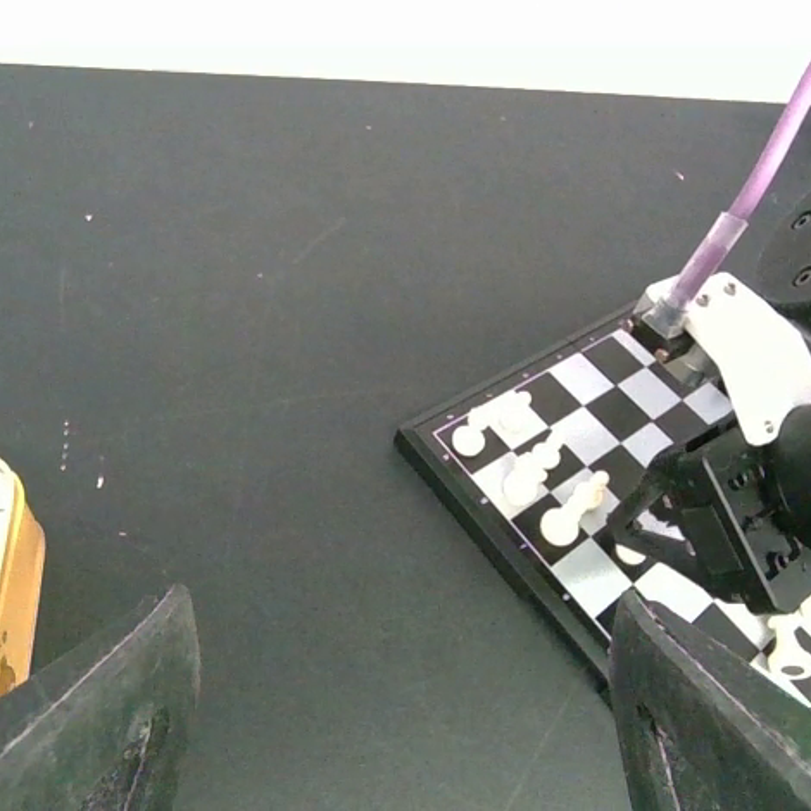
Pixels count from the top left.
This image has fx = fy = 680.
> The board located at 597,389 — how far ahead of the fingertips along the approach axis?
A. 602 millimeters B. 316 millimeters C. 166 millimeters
B
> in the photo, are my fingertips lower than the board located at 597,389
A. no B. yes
B
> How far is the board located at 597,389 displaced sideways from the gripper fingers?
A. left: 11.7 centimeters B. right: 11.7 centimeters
B
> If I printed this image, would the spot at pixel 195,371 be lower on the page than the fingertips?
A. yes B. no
B
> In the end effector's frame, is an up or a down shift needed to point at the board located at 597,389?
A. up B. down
B
